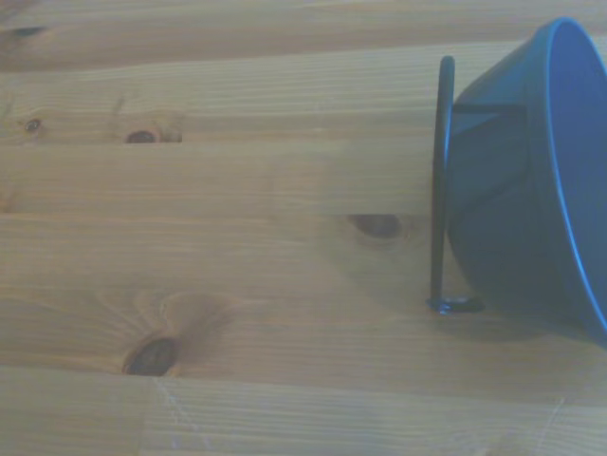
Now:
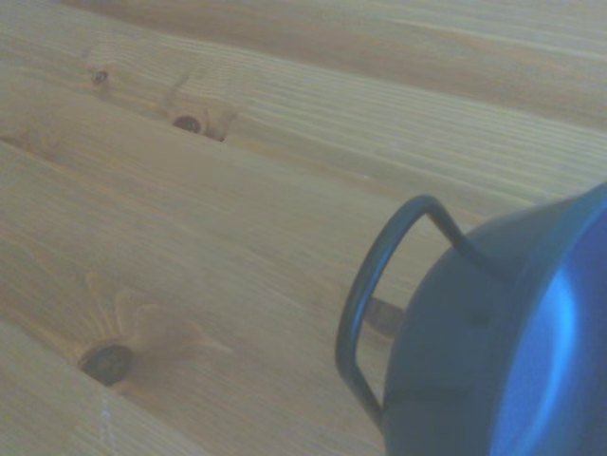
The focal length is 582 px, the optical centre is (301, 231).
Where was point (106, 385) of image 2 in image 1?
[159, 375]
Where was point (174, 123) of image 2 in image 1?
[127, 140]
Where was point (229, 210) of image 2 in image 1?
[213, 193]
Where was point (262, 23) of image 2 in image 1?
[175, 37]
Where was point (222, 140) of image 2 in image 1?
[180, 140]
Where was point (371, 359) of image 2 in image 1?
[383, 259]
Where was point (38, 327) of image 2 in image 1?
[66, 357]
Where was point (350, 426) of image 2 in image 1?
[388, 313]
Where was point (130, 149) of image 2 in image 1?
[92, 176]
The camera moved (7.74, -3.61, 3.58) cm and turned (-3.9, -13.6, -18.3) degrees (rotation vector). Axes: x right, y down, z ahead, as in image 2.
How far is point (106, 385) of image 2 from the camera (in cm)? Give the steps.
Same point in image 1: (159, 375)
Lens distortion: small
Corrected for the turn = (159, 375) rotated by (3.9, 13.6, 18.3) degrees = (269, 302)
Disparity in x = 269 - 106 = 163 px
Pixels from centre = 269 - 301 = -32 px
Depth = (focal length · move right - pixels from centre · move ahead) / disparity = (582 · 7.74 - (-32) · 3.58) / 163 = (4504.68 - (-114.56)) / 163 = 4619.24 / 163 = 28.3 cm
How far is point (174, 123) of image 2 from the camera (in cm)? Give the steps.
Same point in image 1: (127, 140)
Lens distortion: small
Corrected for the turn = (127, 140) rotated by (3.9, 13.6, 18.3) degrees = (309, 76)
Disparity in x = 309 - 174 = 135 px
Pixels from centre = 309 - 301 = 8 px
Depth = (focal length · move right - pixels from centre · move ahead) / disparity = (582 · 7.74 - 8 · 3.58) / 135 = (4504.68 - 28.64) / 135 = 4476.04 / 135 = 33.2 cm
